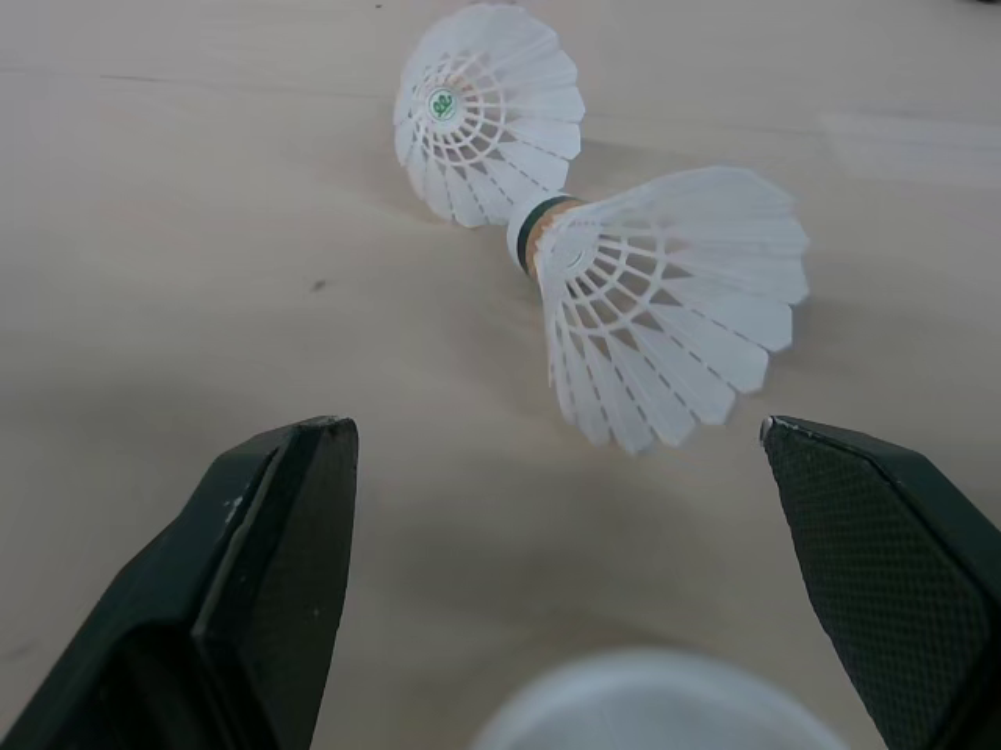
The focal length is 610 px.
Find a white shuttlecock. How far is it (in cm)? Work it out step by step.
Location: (488, 116)
Edges: (402, 164), (571, 62)
Span in the image = √((571 - 402)² + (164 - 62)²) = 197 px
Physical span ≈ 6.0 cm
Distance from the camera = focal length · physical span / span in the image = 610 · 6.0 / 197 = 18.6 cm
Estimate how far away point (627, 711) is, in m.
0.090
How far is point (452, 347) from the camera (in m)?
0.150
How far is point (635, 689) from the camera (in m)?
0.093
